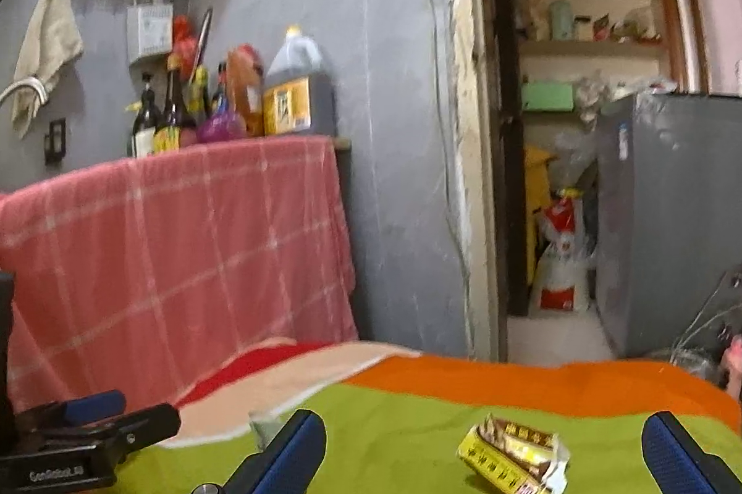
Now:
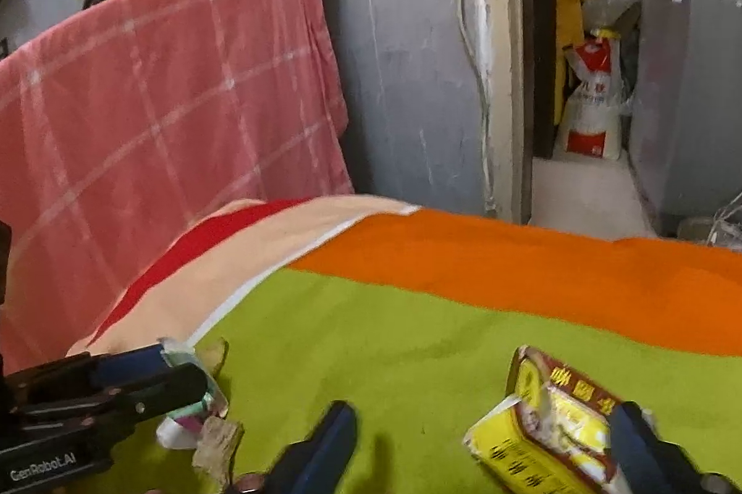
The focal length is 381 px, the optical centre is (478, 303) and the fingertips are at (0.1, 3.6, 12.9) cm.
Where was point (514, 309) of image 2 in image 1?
[486, 404]
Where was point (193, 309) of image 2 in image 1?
[264, 402]
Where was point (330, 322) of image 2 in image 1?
[371, 415]
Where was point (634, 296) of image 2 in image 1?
[563, 392]
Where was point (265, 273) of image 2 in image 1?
[321, 385]
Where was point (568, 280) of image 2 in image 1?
[521, 388]
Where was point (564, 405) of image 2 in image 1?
[513, 443]
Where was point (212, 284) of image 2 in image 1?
[275, 388]
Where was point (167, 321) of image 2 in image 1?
[242, 407]
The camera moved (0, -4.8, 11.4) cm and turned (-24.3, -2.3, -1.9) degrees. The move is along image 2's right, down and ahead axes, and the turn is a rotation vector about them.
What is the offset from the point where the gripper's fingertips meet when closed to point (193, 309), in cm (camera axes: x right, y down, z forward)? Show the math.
Same point in image 1: (264, 402)
Lens distortion: too large to triangulate
Depth by eye ≈ 18.3 cm
Right of the camera ≈ -17.4 cm
Down from the camera ≈ 0.4 cm
Offset = (right, down, depth) - fingertips = (-17.4, 0.4, 18.3) - (0.1, 3.6, 12.9) = (-17.5, -3.2, 5.4) cm
Is that point where the fingertips would close? no
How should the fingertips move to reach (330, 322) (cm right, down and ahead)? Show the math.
Same point in image 1: (371, 415)
Lens distortion: too large to triangulate
Depth by eye ≈ 17.5 cm
Right of the camera ≈ -7.2 cm
Down from the camera ≈ 1.0 cm
Offset = (right, down, depth) - fingertips = (-7.2, 1.0, 17.5) - (0.1, 3.6, 12.9) = (-7.3, -2.6, 4.6) cm
Is that point where the fingertips would close? no
